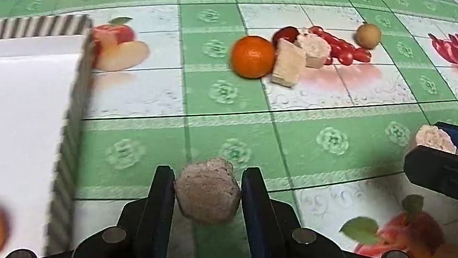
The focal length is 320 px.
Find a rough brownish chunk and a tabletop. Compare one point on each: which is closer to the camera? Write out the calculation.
Rough brownish chunk: pixel (208, 196), depth ≈ 11.0 cm
Tabletop: pixel (313, 147), depth ≈ 19.6 cm
Comparison: 11.0 < 19.6
Closer: rough brownish chunk
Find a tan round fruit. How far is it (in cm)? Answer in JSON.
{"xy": [367, 36], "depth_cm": 25.8}
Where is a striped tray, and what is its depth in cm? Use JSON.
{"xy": [68, 127], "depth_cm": 16.3}
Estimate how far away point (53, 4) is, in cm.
30.9
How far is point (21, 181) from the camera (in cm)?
16.5
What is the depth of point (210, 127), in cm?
20.6
